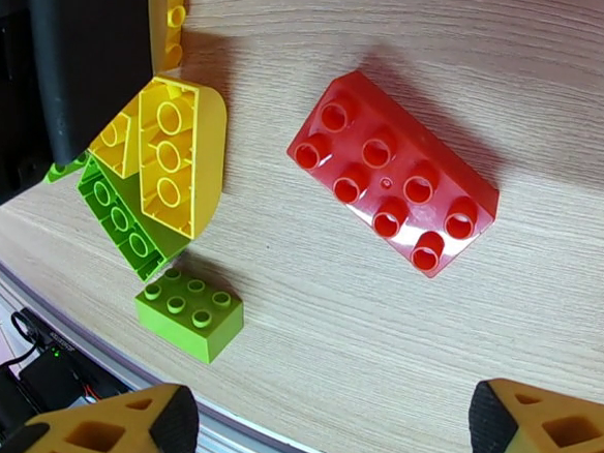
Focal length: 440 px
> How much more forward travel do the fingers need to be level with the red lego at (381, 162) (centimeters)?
5.8 cm
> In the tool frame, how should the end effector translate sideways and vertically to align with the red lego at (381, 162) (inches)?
right: 0.5 in, up: 1.4 in
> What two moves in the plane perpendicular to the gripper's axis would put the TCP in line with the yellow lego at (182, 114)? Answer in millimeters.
left: 56 mm, up: 40 mm
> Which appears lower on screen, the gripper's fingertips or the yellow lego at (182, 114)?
the gripper's fingertips
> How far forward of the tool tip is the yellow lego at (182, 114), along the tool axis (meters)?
0.093 m
